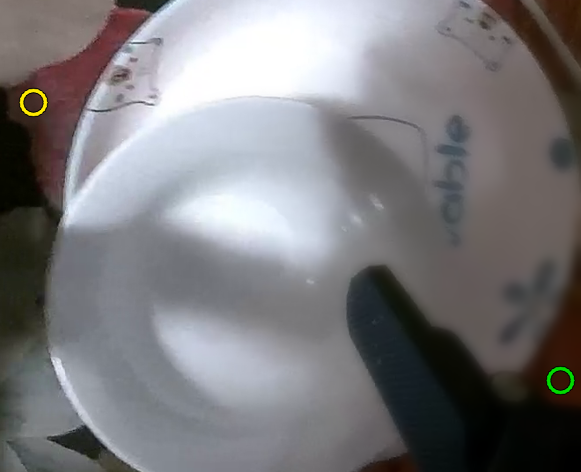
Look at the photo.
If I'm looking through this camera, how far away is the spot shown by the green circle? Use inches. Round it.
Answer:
Roughly 9 in from the viewpoint.
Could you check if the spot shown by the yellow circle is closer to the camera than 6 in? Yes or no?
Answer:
no
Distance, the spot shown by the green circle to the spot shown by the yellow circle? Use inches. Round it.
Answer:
Close to 11 in.
